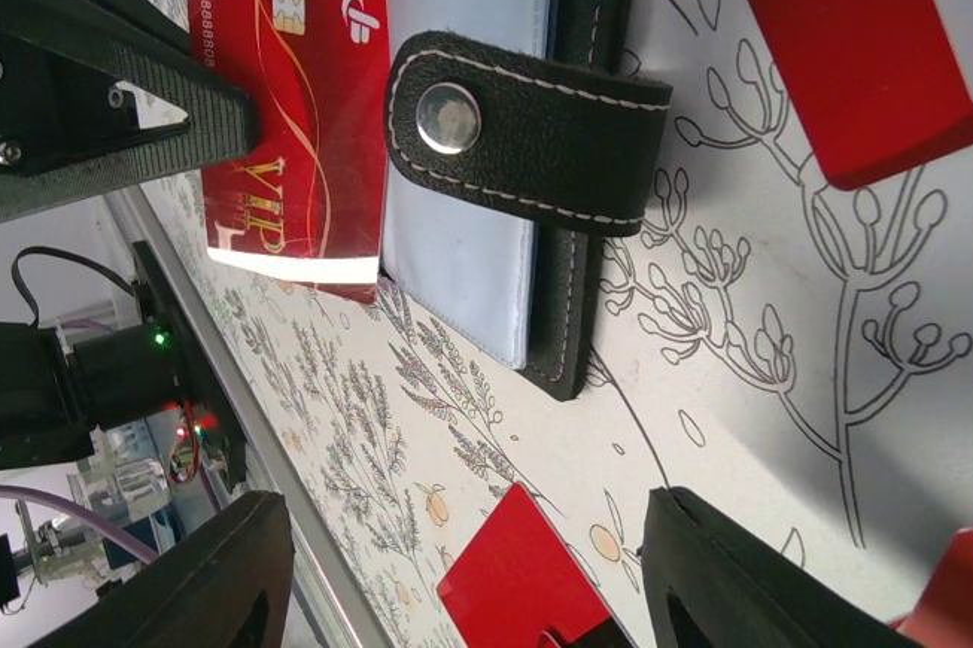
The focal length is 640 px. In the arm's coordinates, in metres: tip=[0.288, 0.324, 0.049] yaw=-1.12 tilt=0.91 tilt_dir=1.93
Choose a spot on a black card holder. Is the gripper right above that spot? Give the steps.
Black card holder: pixel (540, 149)
Where the gripper would land: (650, 429)
Error right in the picture ≈ -0.002 m
Error up in the picture ≈ 0.053 m
Picture right, in the arm's axes = (cos(yaw), sin(yaw)) = (cos(-1.12), sin(-1.12)) = (0.436, -0.900)
Picture up, in the arm's axes = (-sin(yaw), cos(yaw)) = (0.900, 0.436)
Move = error right * picture right + error up * picture up = -0.002 * (0.436, -0.900) + 0.053 * (0.900, 0.436) = (0.047, 0.025) m
Goal = tip + move = (0.288, 0.324) + (0.047, 0.025) = (0.335, 0.349) m
Length of the move = sqrt(0.047^2 + 0.025^2) = 0.053 m
Lined up (within 0.02 m)? 0.053 >= 0.02, so no
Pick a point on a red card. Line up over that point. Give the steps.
Red card: pixel (285, 11)
Where the gripper would land: (650, 429)
Error right in the picture ≈ -0.091 m
Error up in the picture ≈ 0.075 m
Picture right, in the arm's axes = (cos(yaw), sin(yaw)) = (cos(-1.12), sin(-1.12)) = (0.436, -0.900)
Picture up, in the arm's axes = (-sin(yaw), cos(yaw)) = (0.900, 0.436)
Move = error right * picture right + error up * picture up = -0.091 * (0.436, -0.900) + 0.075 * (0.900, 0.436) = (0.028, 0.115) m
Goal = tip + move = (0.288, 0.324) + (0.028, 0.115) = (0.316, 0.439) m
Length of the move = sqrt(0.028^2 + 0.115^2) = 0.118 m
Lined up before moving (within 0.02 m)? 0.118 >= 0.02, so no
